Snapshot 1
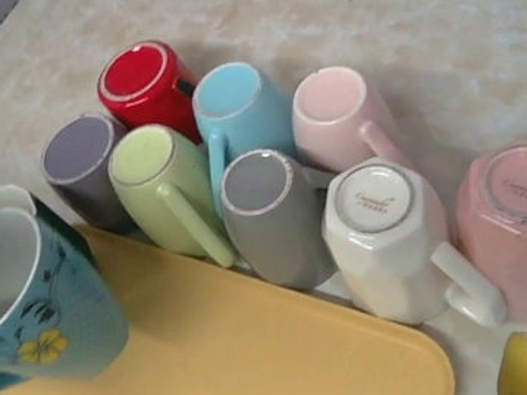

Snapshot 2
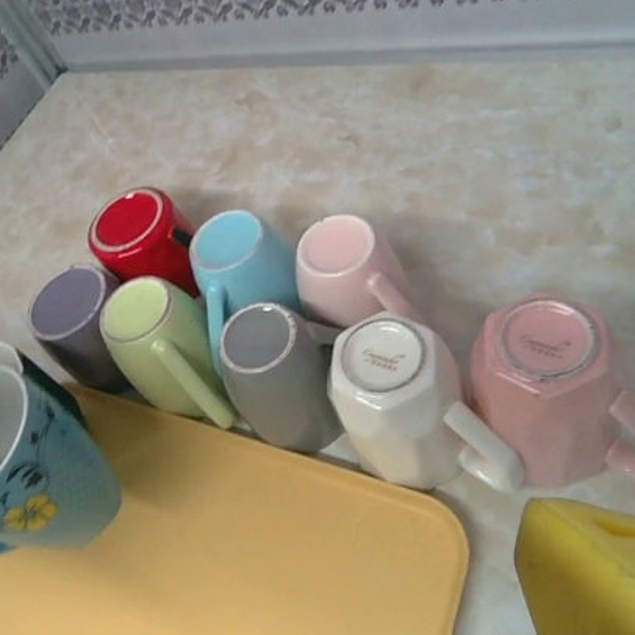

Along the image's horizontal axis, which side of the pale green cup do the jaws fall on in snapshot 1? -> right
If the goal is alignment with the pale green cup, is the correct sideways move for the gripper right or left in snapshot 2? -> left
